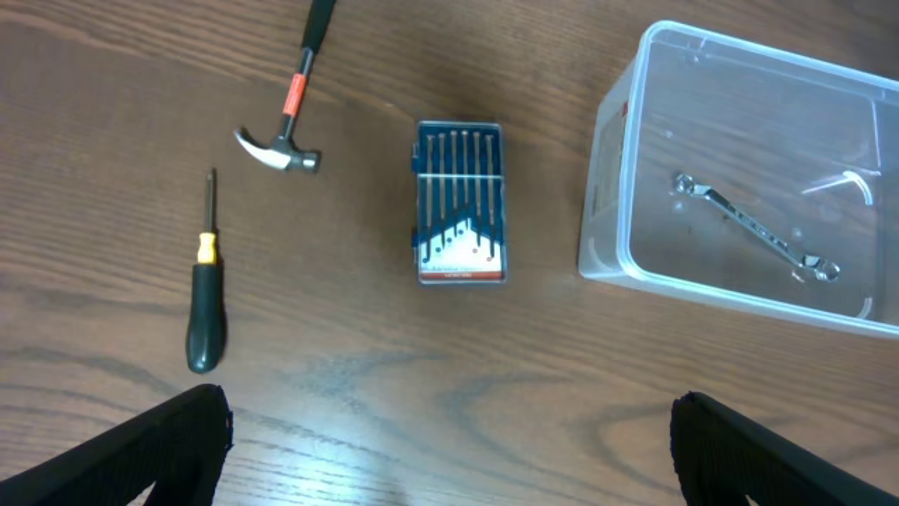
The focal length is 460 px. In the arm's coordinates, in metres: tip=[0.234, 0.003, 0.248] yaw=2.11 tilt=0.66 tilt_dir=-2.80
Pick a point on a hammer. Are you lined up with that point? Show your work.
Hammer: pixel (283, 155)
Where the gripper would land if lowered straight down: (399, 361)
Error right in the picture ≈ -0.095 m
Error up in the picture ≈ 0.156 m
Picture right, in the arm's axes = (cos(yaw), sin(yaw)) = (cos(2.11), sin(2.11)) = (-0.513, 0.858)
Picture up, in the arm's axes = (-sin(yaw), cos(yaw)) = (-0.858, -0.513)
Move = error right * picture right + error up * picture up = -0.095 * (-0.513, 0.858) + 0.156 * (-0.858, -0.513) = (-0.085, -0.162) m
Goal = tip + move = (0.234, 0.003) + (-0.085, -0.162) = (0.149, -0.159) m
Distance to move = sqrt((-0.085)^2 + (-0.162)^2) = 0.183 m
Lined up (within 0.02 m)? 0.183 >= 0.02, so no
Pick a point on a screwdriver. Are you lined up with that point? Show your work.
Screwdriver: pixel (207, 302)
Where the gripper would land if lowered straight down: (399, 361)
Error right in the picture ≈ -0.138 m
Error up in the picture ≈ 0.040 m
Picture right, in the arm's axes = (cos(yaw), sin(yaw)) = (cos(2.11), sin(2.11)) = (-0.513, 0.858)
Picture up, in the arm's axes = (-sin(yaw), cos(yaw)) = (-0.858, -0.513)
Move = error right * picture right + error up * picture up = -0.138 * (-0.513, 0.858) + 0.040 * (-0.858, -0.513) = (0.036, -0.139) m
Goal = tip + move = (0.234, 0.003) + (0.036, -0.139) = (0.270, -0.136) m
Distance to move = sqrt(0.036^2 + (-0.139)^2) = 0.144 m
Lined up (within 0.02 m)? 0.144 >= 0.02, so no
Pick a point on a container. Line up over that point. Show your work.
Container: pixel (740, 204)
Where the gripper would land if lowered straight down: (399, 361)
Error right in the picture ≈ 0.301 m
Error up in the picture ≈ 0.138 m
Picture right, in the arm's axes = (cos(yaw), sin(yaw)) = (cos(2.11), sin(2.11)) = (-0.513, 0.858)
Picture up, in the arm's axes = (-sin(yaw), cos(yaw)) = (-0.858, -0.513)
Move = error right * picture right + error up * picture up = 0.301 * (-0.513, 0.858) + 0.138 * (-0.858, -0.513) = (-0.273, 0.187) m
Goal = tip + move = (0.234, 0.003) + (-0.273, 0.187) = (-0.039, 0.190) m
Distance to move = sqrt((-0.273)^2 + 0.187^2) = 0.331 m
Lined up before the move (within 0.02 m)? 0.331 >= 0.02, so no
